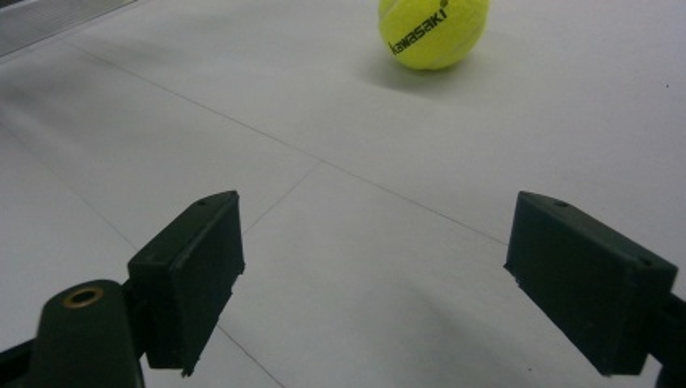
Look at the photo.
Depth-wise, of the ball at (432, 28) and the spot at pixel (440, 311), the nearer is the spot at pixel (440, 311).
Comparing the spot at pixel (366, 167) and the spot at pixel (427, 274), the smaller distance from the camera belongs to the spot at pixel (427, 274).
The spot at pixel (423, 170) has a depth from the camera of 18 centimeters.
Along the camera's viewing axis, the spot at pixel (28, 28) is 38 centimeters out.
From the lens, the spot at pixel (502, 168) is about 17 centimeters away.
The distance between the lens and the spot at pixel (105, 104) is 26 centimeters.
